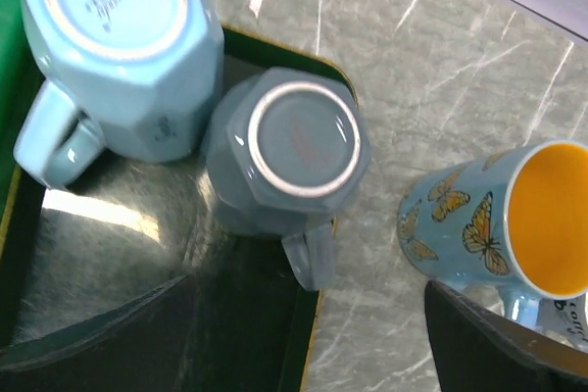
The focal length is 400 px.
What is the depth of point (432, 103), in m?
0.32
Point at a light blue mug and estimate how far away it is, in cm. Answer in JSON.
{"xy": [521, 222], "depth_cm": 26.1}
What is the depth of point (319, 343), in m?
0.29
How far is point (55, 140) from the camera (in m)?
0.17
